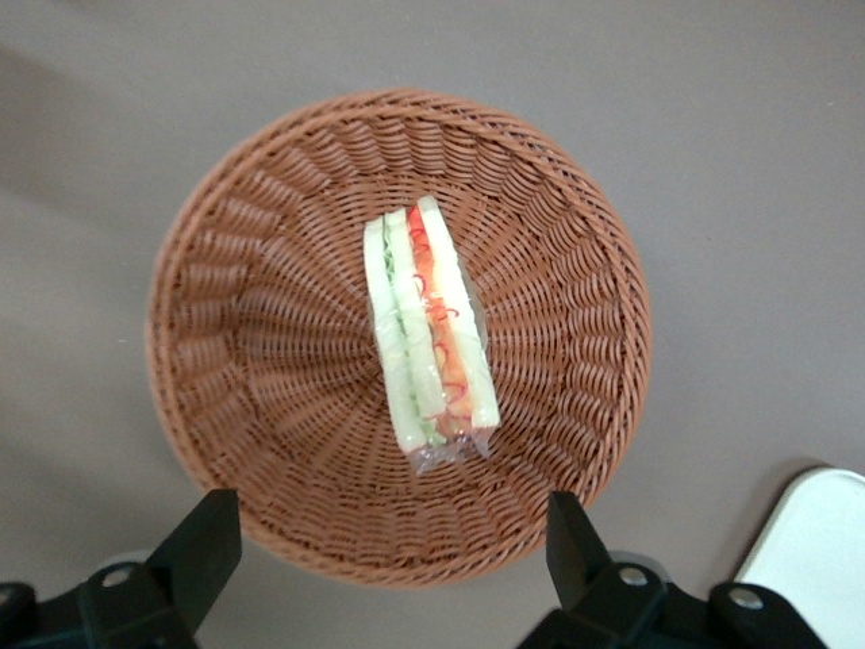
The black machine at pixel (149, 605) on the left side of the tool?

Yes.

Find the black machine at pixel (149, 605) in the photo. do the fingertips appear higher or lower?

Higher.

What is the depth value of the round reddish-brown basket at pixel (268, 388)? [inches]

~13.7 inches.

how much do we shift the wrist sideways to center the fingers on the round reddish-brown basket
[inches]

3.9 inches left.

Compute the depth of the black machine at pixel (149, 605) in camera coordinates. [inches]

~3.8 inches.

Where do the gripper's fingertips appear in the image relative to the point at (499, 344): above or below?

Below.

